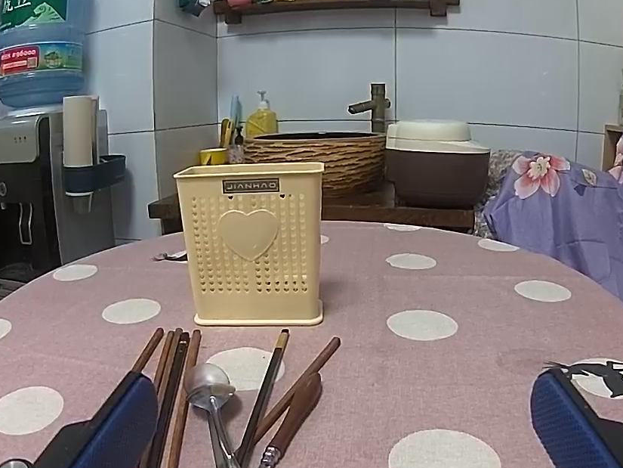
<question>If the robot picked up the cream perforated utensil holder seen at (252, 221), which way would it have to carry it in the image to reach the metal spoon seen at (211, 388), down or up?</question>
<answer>down</answer>
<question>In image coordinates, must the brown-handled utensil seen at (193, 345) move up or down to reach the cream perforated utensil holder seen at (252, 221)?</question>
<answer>up</answer>
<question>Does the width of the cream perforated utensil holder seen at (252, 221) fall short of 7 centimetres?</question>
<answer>no</answer>
